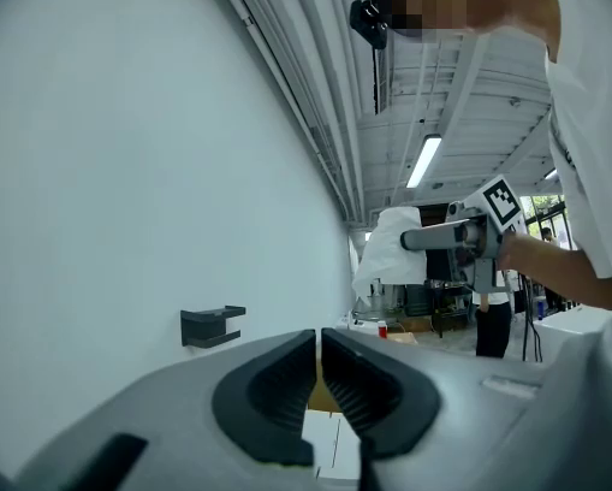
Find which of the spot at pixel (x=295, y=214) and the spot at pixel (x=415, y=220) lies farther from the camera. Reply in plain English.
Between the spot at pixel (x=295, y=214) and the spot at pixel (x=415, y=220), the object deeper in the scene is the spot at pixel (x=295, y=214).
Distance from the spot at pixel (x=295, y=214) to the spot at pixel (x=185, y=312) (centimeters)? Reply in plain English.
The spot at pixel (x=185, y=312) and the spot at pixel (x=295, y=214) sit about 98.3 centimeters from each other.
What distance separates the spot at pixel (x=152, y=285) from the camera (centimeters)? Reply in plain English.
From where the picture was taken, the spot at pixel (x=152, y=285) is about 35.9 centimeters away.
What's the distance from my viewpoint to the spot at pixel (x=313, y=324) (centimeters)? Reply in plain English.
From the viewpoint of this photo, the spot at pixel (x=313, y=324) is 139.4 centimeters away.
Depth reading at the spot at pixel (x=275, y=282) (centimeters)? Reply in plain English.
The z-distance from the camera to the spot at pixel (x=275, y=282) is 94.0 centimeters.
